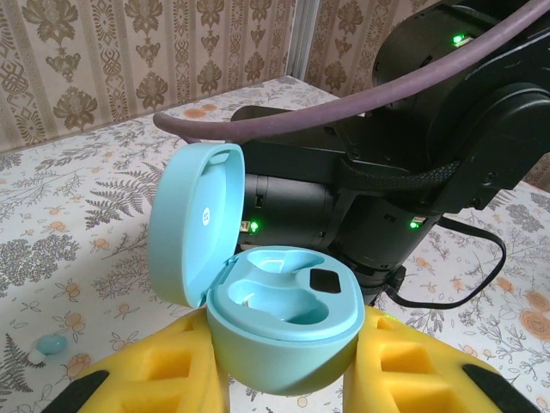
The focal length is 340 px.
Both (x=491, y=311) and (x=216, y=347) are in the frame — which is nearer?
(x=216, y=347)

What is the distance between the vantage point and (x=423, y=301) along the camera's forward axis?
37.9 centimetres

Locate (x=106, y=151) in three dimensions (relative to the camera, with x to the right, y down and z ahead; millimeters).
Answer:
(-260, -85, 506)

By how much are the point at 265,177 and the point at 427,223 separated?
0.09 metres

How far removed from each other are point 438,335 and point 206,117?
515 mm

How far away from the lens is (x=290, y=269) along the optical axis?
0.11 m

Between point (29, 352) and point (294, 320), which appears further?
point (29, 352)

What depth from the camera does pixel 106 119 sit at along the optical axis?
591 mm

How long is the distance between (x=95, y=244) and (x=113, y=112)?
1.055ft

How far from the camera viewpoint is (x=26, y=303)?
30.8 centimetres

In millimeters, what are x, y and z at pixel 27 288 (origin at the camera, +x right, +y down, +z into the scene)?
(-241, 78, 319)

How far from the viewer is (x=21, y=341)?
28.3cm

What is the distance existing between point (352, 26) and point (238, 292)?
0.84 meters

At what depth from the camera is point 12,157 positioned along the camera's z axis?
46.2 centimetres

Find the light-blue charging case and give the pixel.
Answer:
(284, 318)

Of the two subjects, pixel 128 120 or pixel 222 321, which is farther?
pixel 128 120

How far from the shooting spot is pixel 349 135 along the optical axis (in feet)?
0.55

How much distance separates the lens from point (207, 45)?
0.68m
